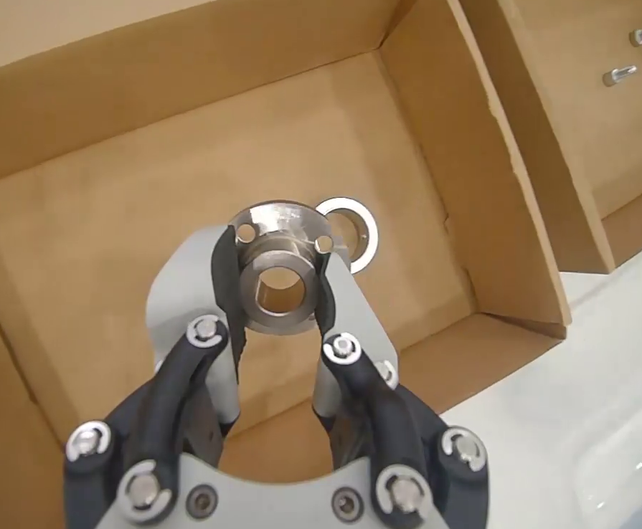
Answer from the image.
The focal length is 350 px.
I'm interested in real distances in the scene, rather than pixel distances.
How far apart, point to point, are point (554, 406) and point (380, 153)?

About 24.6 cm

In terms of distance from the camera, does the metal flanged bushing at (277, 254) exceed point (201, 113)? (Y/N)

N

distance from the metal flanged bushing at (277, 254) to point (246, 484)?

About 7.3 cm

Tell me which of point (380, 153) and point (554, 406) is more distant from the lens.

Point (554, 406)

Work out which of point (246, 484) and point (76, 135) is closer to the camera.

Point (246, 484)

